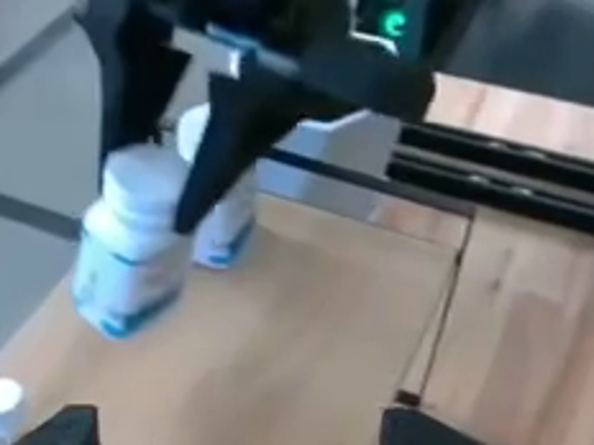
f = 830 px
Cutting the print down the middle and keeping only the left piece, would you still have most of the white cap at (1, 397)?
yes

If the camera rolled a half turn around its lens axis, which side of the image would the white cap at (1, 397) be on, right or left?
right

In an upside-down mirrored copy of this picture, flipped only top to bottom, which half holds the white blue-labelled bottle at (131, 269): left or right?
left

